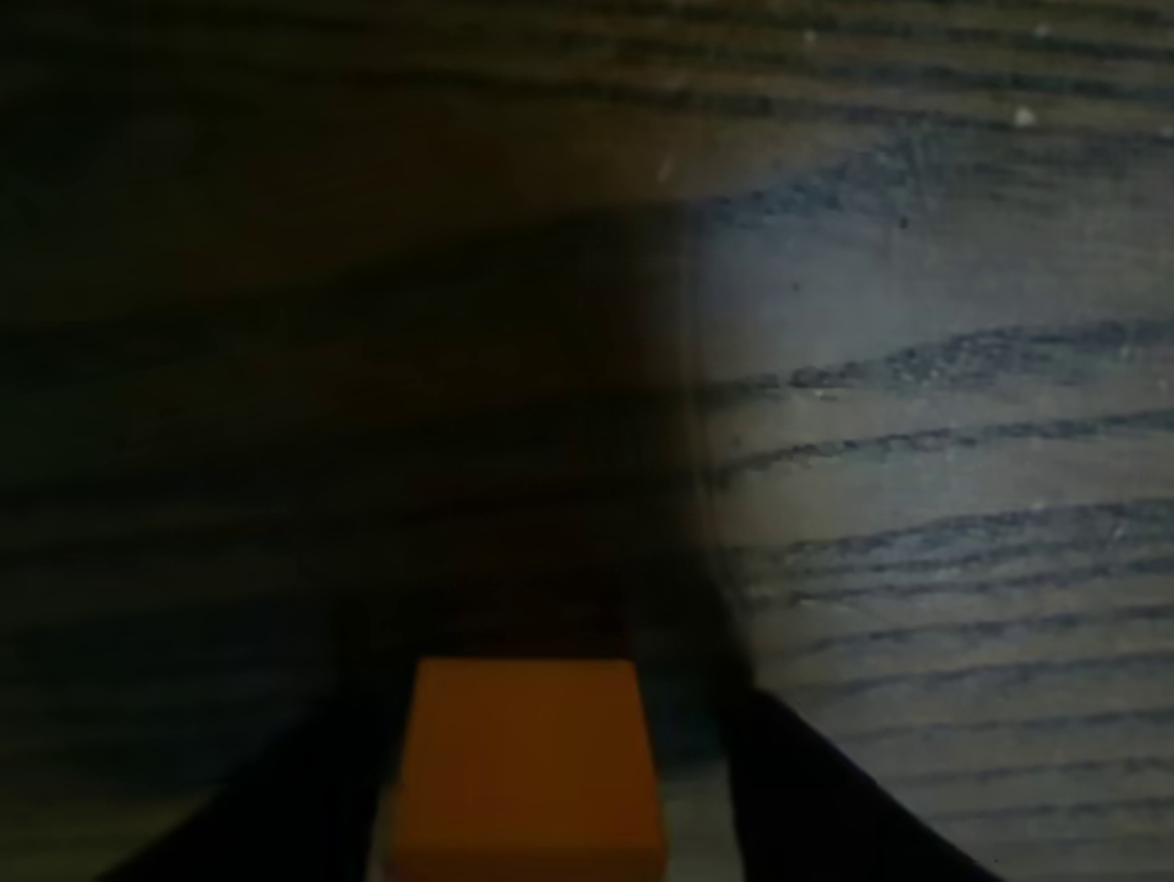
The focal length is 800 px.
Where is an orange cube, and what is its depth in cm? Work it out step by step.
Pixel: (526, 780)
Opposite edges: (404, 770), (652, 770)
Span in the image = 652 - 404 = 248 px
Actual span ~ 2.5 cm
Depth = focal length * actual span / span in the image = 800 * 2.5 / 248 = 8.1 cm
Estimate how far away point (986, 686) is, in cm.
9.7
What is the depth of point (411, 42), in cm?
6.9
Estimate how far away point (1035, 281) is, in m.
0.08
